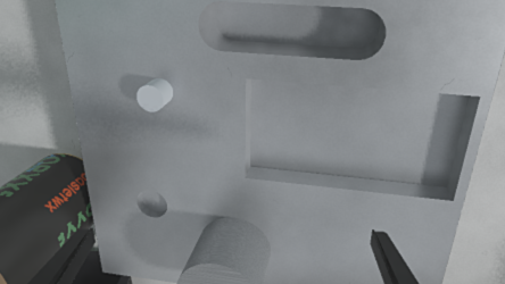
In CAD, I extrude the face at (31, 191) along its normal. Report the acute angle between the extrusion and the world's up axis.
Approx. 90°
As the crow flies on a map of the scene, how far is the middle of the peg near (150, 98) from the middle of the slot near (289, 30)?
Approx. 2.7 inches
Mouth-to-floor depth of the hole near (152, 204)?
Approx. 0.2 inches
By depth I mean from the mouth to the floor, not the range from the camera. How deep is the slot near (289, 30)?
Approx. 1.0 inches
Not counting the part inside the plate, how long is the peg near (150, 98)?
Approx. 0.5 inches
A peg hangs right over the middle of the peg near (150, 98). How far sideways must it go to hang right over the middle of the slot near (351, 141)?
Approx. 3.7 inches
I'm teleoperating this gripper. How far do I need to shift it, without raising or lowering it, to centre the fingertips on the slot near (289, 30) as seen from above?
Approx. 2.2 inches
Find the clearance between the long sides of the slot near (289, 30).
Approx. 0.9 inches
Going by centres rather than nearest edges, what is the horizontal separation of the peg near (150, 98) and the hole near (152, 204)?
Approx. 2.7 inches
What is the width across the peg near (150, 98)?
Approx. 0.5 inches
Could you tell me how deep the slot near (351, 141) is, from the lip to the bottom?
Approx. 0.5 inches
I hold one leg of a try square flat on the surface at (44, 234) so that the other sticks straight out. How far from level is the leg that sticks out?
Approx. 0°
